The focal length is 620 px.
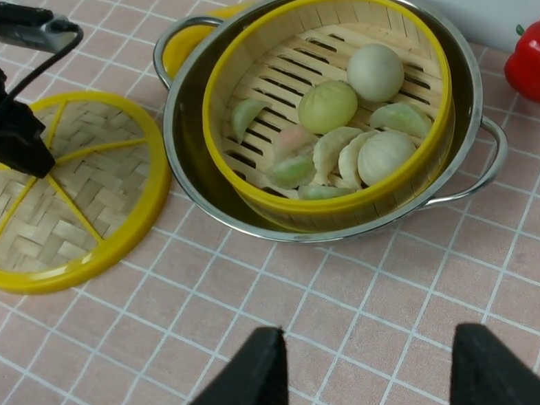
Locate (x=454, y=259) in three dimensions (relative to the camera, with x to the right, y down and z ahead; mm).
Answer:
(156, 48, 514)

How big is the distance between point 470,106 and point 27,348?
43.4cm

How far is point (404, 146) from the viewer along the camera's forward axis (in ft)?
1.621

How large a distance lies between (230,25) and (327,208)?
0.232 metres

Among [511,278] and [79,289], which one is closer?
[511,278]

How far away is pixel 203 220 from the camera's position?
59.6 cm

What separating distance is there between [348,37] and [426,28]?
0.315 ft

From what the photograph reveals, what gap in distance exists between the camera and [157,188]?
60.2cm

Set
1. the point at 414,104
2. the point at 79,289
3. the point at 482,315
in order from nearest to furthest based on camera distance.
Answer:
the point at 482,315 < the point at 414,104 < the point at 79,289

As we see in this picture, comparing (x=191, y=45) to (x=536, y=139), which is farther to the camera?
(x=191, y=45)

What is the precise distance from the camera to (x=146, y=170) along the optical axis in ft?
2.008

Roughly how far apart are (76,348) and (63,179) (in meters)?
0.161

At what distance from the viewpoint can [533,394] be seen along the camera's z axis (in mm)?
84

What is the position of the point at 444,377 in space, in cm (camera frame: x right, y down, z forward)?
(13.4, 13.6, 46.9)

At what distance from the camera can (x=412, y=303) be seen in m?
0.504

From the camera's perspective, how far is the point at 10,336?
1.909 feet

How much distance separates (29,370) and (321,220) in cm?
28.1

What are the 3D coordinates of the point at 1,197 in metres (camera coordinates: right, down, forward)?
(-0.251, -0.004, 0.628)

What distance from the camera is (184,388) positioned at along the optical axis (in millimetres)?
518

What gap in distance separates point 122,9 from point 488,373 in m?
0.756

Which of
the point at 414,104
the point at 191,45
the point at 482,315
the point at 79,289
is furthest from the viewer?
the point at 191,45

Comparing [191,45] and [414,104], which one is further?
[191,45]

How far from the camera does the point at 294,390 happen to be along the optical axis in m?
0.494
